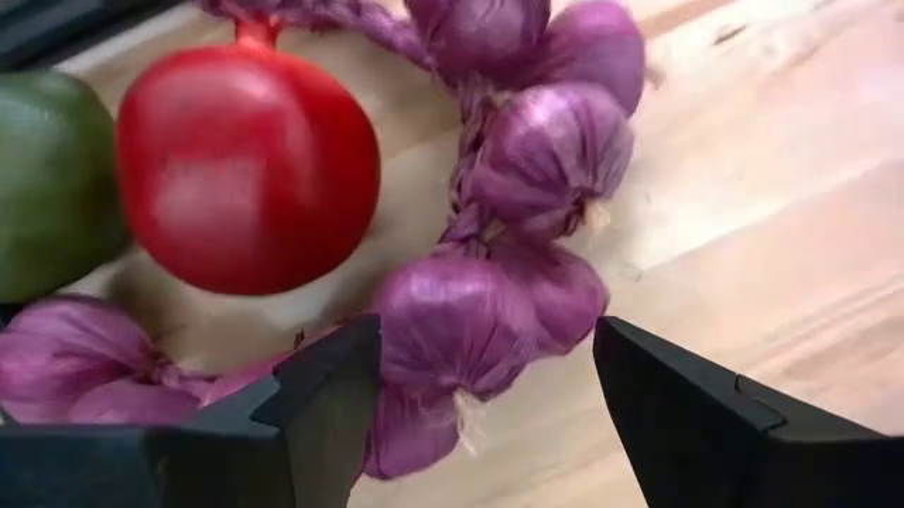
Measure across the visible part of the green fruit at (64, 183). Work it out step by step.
Physical size ≈ 7.5 cm
Edge pixels: (64, 74), (64, 285)
Apparent size = 285 - 74 = 211 px
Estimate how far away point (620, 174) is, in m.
0.139
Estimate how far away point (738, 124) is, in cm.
18.9
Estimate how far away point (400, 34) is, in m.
0.174
